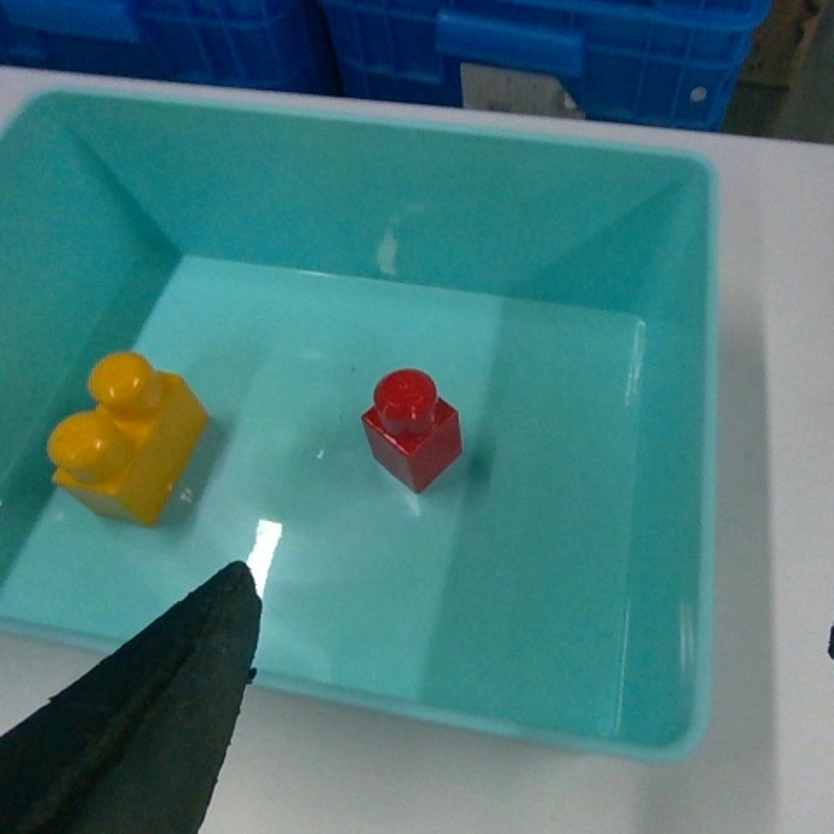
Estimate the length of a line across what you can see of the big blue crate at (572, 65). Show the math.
Physical size ≈ 29.9 cm
Endpoints: (339, 65), (741, 65)
Size in pixels = 741 - 339 = 402 px
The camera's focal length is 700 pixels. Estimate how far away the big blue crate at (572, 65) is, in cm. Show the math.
Distance from the camera = focal length · physical size / size in pixels = 700 · 29.9 / 402 = 52.1 cm
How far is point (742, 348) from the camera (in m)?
0.363
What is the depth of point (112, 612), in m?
0.294
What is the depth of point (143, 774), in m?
0.072
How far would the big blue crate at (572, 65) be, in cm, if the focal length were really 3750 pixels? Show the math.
Distance from the camera = focal length · physical size / size in pixels = 3750 · 29.9 / 402 = 278.9 cm
